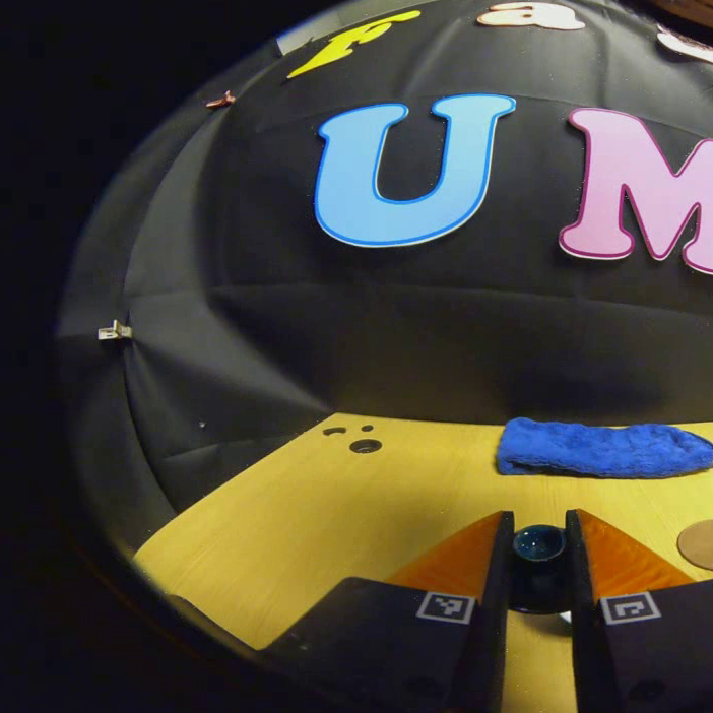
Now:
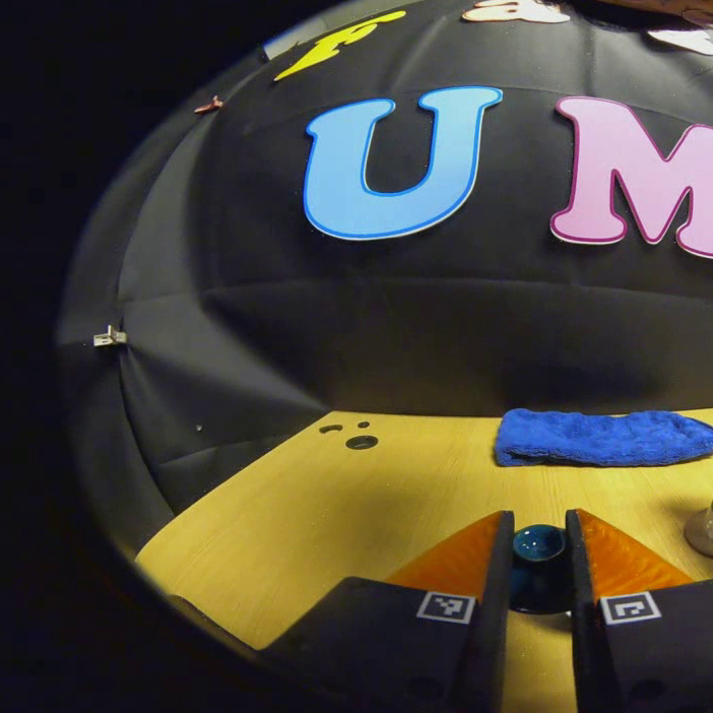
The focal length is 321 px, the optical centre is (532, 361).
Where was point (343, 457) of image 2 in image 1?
[347, 460]
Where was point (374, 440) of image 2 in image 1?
[377, 444]
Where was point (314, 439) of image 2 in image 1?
[317, 440]
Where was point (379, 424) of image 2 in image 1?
[383, 427]
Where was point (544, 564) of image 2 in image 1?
on the gripper
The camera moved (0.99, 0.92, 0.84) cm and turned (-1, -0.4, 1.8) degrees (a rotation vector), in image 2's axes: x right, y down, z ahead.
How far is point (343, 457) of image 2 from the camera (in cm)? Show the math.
In image 1: (347, 460)
Lens distortion: too large to triangulate
Estimated depth ~ 36.2 cm
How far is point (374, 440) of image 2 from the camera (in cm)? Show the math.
In image 1: (377, 444)
Lens distortion: too large to triangulate
Estimated depth ~ 42.2 cm
